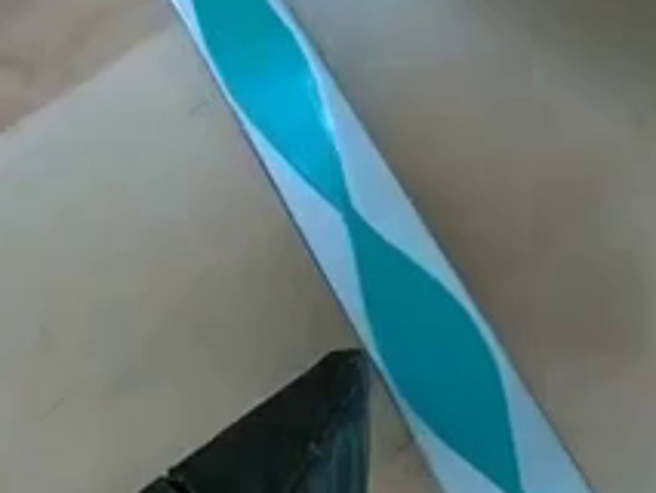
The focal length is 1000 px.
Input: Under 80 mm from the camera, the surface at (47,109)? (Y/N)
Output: N
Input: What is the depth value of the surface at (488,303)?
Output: Somewhere near 11.3 cm.
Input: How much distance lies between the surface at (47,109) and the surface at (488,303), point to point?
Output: roughly 5.4 cm
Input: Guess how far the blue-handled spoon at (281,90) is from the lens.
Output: Somewhere near 10.9 cm.
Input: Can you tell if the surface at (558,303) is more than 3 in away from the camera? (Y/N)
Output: Y
